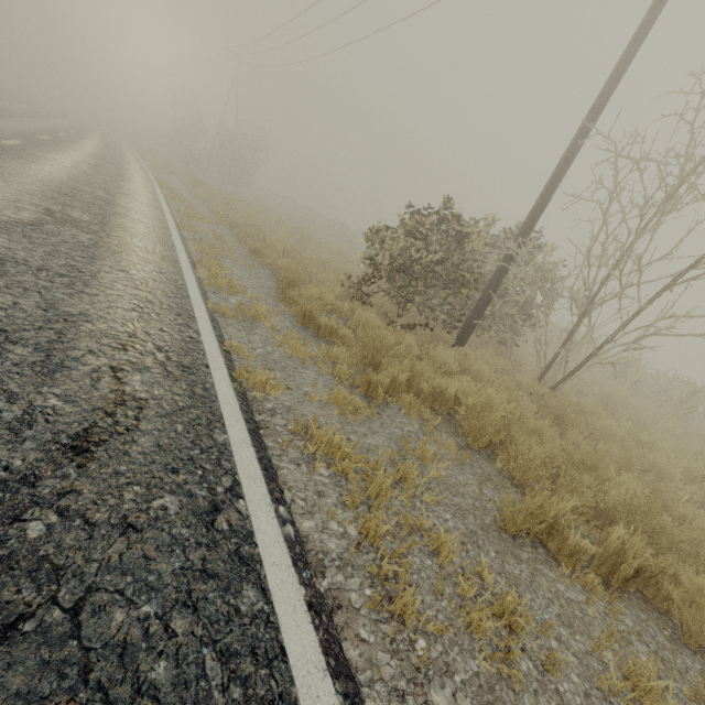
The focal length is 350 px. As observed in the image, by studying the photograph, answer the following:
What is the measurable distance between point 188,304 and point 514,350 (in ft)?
29.8

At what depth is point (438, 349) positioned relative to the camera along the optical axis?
20.6ft

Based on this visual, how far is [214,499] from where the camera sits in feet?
6.66

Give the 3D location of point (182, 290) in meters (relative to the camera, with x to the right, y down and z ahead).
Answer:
(-2.34, -0.86, 4.86)

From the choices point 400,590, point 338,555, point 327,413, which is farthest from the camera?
point 327,413

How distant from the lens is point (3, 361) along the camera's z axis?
7.43ft

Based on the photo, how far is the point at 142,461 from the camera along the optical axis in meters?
2.05

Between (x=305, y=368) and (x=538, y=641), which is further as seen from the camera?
(x=305, y=368)

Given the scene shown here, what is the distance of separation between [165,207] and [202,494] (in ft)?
35.8

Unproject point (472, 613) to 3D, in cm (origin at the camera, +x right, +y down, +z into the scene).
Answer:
(75, 162, 220)

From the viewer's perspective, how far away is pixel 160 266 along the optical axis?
211 inches

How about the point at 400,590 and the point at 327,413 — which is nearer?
the point at 400,590

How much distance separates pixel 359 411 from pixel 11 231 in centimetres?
456

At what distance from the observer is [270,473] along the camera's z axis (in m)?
2.50

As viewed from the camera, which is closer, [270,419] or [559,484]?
[270,419]

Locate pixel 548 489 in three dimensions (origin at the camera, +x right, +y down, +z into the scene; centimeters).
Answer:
(248, 174, 447)

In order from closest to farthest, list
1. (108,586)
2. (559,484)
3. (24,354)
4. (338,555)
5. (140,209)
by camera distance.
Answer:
(108,586) → (338,555) → (24,354) → (559,484) → (140,209)

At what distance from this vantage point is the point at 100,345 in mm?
2875

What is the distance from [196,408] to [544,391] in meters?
6.76

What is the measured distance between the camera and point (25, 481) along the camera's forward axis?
166 centimetres

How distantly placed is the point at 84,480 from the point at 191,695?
3.63ft

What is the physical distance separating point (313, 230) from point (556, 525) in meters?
25.9
